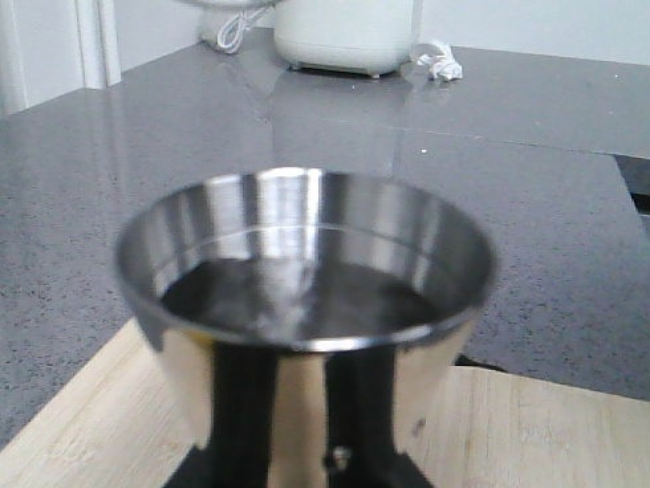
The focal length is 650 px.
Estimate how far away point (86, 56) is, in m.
0.810
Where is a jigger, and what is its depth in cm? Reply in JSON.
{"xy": [304, 299], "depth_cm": 10.3}
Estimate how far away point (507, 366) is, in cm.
35.9
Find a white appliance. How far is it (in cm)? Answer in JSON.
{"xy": [354, 36], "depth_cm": 92.8}
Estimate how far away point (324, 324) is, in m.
0.102
